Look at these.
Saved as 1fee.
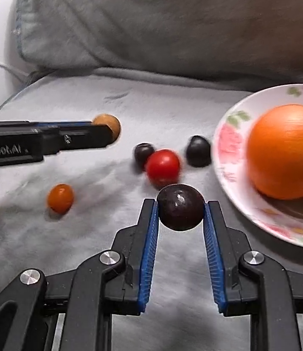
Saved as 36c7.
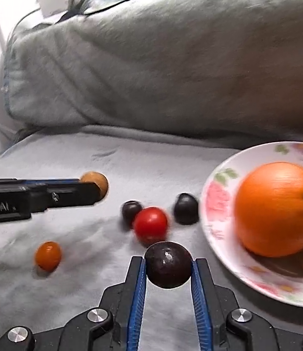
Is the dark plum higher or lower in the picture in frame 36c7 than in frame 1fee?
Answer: Lower.
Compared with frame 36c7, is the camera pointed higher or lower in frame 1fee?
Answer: Lower.
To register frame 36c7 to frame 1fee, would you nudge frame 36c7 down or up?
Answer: Up.
